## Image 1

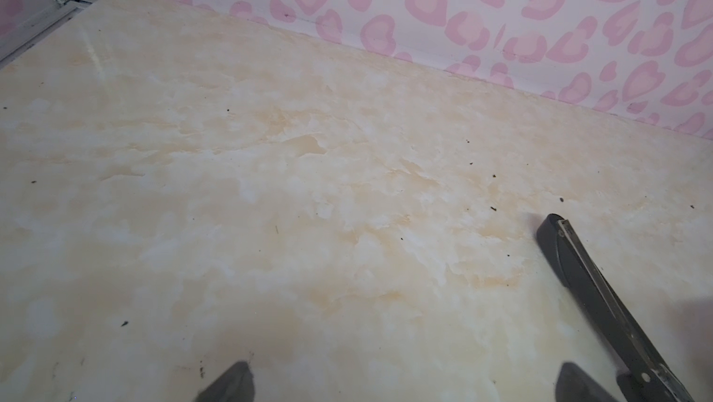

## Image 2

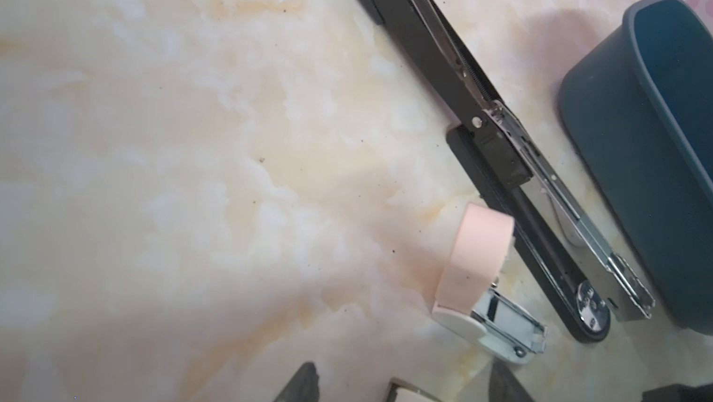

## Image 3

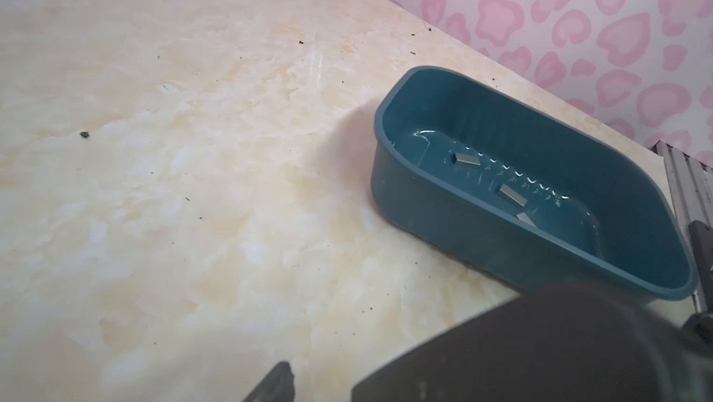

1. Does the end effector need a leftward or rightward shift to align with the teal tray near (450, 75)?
right
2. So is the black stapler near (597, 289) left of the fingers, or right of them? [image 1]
right
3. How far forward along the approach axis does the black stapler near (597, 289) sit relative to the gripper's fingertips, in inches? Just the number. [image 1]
6
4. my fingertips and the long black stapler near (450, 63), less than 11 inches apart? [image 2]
yes
